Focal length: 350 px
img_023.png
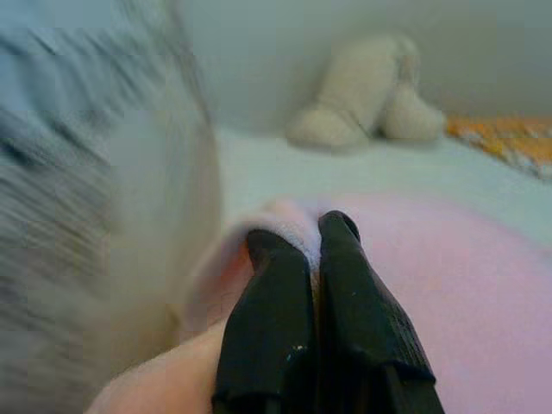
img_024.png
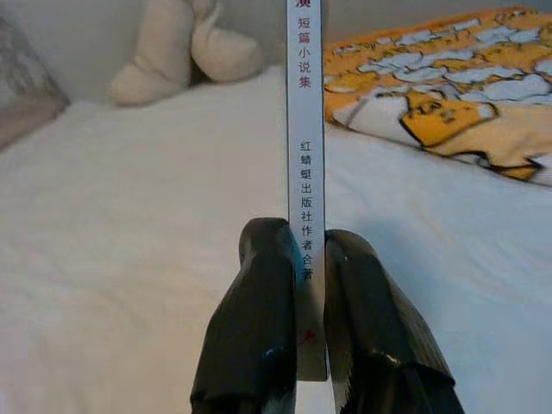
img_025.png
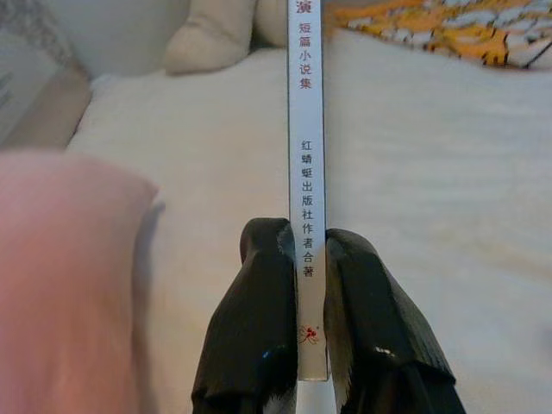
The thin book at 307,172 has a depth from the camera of 93 millimetres.
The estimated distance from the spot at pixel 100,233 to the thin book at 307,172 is 213 millimetres.
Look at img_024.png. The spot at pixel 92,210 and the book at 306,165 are 499 millimetres apart.
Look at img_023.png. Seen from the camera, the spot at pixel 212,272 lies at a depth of 119 millimetres.
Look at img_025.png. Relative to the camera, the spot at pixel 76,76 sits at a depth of 902 millimetres.
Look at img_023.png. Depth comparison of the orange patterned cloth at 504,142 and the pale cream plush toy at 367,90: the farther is the orange patterned cloth.
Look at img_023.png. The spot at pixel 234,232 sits 106 millimetres from the camera.
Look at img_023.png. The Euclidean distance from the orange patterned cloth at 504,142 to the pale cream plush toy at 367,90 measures 555 millimetres.
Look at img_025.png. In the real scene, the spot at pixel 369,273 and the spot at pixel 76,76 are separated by 1057 millimetres, point to point.
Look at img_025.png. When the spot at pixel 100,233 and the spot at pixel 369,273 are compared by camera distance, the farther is the spot at pixel 100,233.
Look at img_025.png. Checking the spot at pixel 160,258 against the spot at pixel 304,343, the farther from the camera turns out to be the spot at pixel 160,258.
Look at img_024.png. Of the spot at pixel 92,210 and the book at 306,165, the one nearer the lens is the book at 306,165.
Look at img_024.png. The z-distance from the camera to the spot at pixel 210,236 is 395 millimetres.
